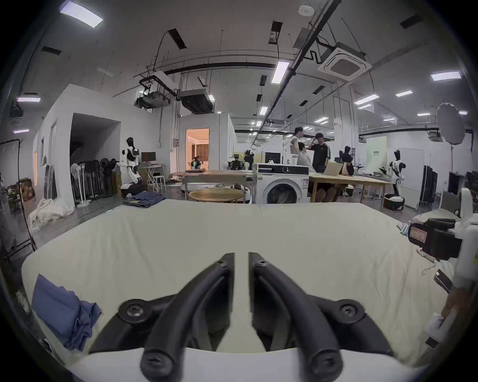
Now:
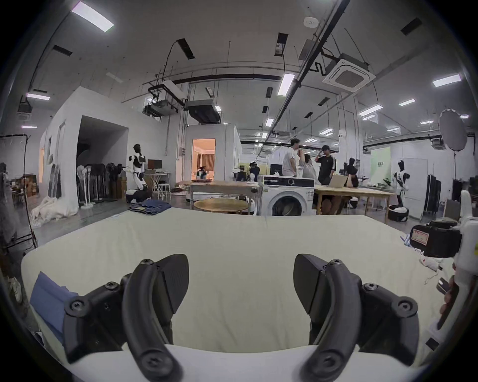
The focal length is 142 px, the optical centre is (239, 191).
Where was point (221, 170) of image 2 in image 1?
[215, 159]
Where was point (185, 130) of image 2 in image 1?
[178, 121]
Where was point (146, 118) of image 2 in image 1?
[138, 110]
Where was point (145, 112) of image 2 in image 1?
[136, 104]
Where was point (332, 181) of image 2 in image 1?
[327, 169]
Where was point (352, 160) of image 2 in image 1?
[347, 148]
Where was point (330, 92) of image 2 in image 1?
[325, 80]
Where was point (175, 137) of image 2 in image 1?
[168, 128]
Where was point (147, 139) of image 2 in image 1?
[139, 131]
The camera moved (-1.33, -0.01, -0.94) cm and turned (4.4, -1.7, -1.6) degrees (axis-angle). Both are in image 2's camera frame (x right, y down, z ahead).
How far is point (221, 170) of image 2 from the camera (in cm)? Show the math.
Same point in image 1: (215, 159)
Lens distortion: small
Corrected for the turn = (215, 159) rotated by (-4.4, 1.7, 1.6) degrees = (220, 170)
Disparity in x = 220 − 221 = -1 px, too small to triangulate
Depth by eye ≈ 640.2 cm
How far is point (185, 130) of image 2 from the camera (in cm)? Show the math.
Same point in image 1: (178, 121)
Lens distortion: too large to triangulate
Depth by eye ≈ 600.4 cm
